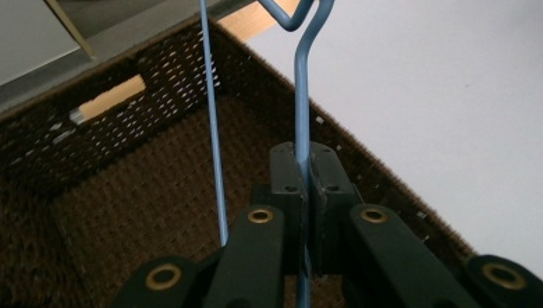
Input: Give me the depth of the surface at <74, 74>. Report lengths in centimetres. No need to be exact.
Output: 127cm.
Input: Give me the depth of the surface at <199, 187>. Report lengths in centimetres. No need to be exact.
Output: 35cm.
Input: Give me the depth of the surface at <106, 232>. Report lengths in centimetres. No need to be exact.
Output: 33cm.
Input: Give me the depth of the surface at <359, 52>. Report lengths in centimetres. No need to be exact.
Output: 45cm.
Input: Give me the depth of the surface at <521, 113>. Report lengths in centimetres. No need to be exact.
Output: 38cm.
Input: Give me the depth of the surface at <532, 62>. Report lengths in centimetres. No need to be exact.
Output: 43cm.
